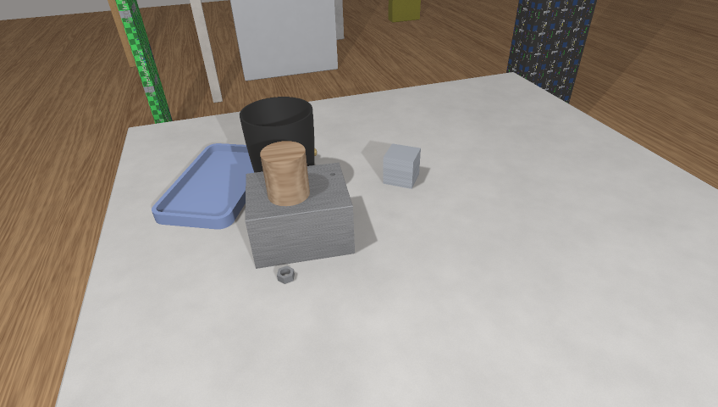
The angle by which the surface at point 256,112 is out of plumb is 1 deg.
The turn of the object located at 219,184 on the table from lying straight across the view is 81 deg.
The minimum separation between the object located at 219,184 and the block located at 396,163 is 13.6 cm.
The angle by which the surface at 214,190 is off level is 0 deg.
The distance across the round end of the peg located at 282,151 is 3.6 cm.
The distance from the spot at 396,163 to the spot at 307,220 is 13.9 cm.
